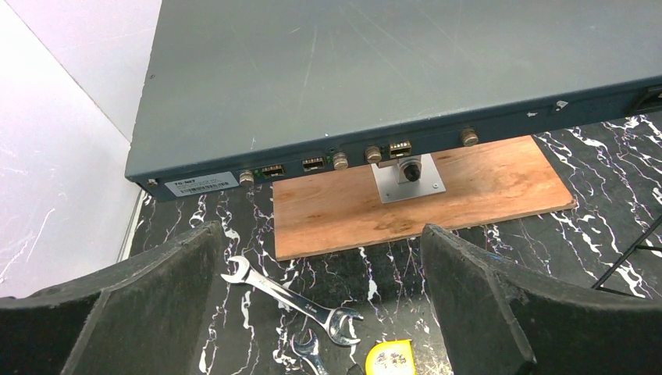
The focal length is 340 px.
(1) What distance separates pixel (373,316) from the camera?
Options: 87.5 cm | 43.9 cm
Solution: 43.9 cm
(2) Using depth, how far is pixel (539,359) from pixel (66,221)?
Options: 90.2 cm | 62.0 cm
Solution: 62.0 cm
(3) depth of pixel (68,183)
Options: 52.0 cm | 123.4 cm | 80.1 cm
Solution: 52.0 cm
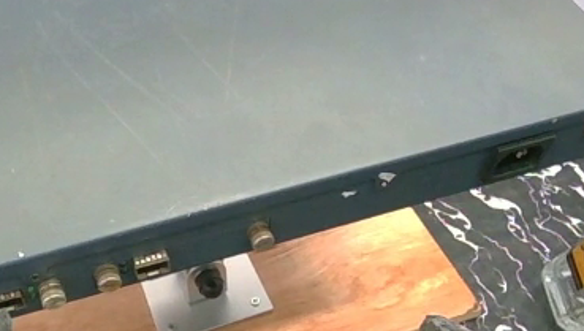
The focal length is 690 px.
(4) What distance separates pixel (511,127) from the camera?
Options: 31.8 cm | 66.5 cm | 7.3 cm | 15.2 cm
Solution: 31.8 cm
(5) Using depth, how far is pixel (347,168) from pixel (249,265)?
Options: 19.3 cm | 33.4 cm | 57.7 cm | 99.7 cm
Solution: 33.4 cm
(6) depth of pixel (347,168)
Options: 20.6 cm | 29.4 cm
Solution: 29.4 cm
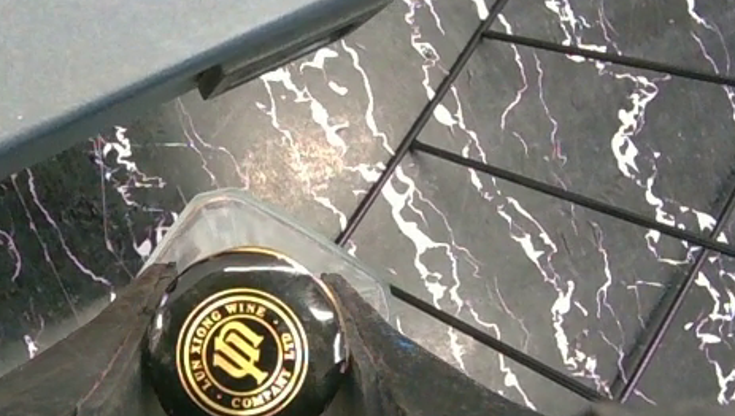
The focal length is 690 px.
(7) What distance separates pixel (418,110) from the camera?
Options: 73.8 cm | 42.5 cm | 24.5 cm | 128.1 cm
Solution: 42.5 cm
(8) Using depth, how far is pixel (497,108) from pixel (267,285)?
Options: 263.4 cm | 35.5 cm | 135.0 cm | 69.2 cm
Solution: 35.5 cm
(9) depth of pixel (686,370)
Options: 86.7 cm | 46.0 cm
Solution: 46.0 cm
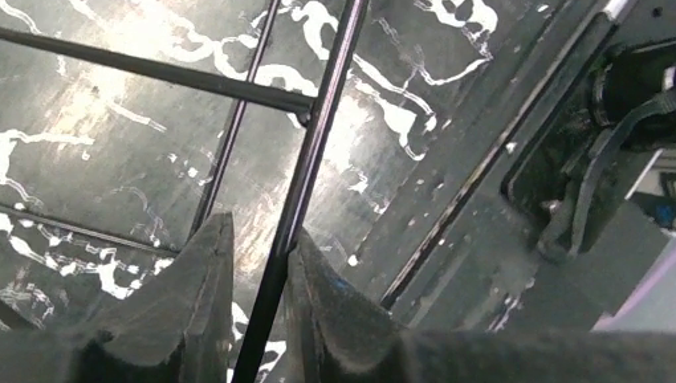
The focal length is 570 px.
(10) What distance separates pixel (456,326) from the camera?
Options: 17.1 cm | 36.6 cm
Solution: 36.6 cm
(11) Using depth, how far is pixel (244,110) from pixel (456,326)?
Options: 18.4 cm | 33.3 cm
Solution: 18.4 cm
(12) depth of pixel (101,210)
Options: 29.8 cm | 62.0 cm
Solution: 29.8 cm
